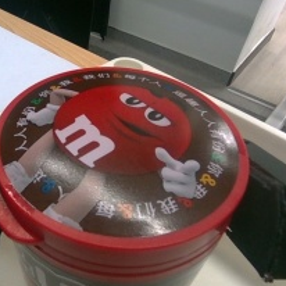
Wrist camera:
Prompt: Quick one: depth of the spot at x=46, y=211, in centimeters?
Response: 5.1 cm.

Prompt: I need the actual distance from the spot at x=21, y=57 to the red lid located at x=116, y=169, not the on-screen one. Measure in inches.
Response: 11.3 in.

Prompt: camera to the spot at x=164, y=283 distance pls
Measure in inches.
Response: 2.5 in.

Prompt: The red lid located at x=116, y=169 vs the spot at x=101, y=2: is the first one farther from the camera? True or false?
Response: False.

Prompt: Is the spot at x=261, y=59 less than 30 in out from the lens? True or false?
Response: False.

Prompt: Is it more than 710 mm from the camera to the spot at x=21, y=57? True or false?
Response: False.

